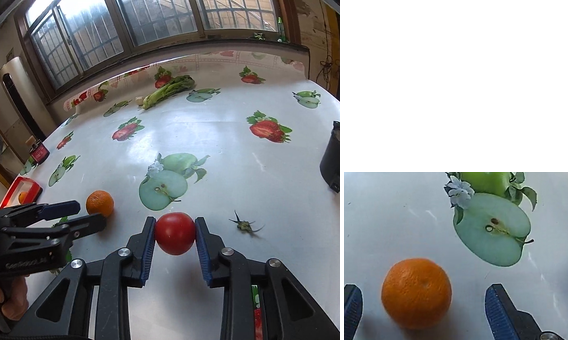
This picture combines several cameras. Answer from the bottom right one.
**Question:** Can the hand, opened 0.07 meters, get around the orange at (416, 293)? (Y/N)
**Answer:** Y.

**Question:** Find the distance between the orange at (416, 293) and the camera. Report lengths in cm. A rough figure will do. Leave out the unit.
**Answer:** 11

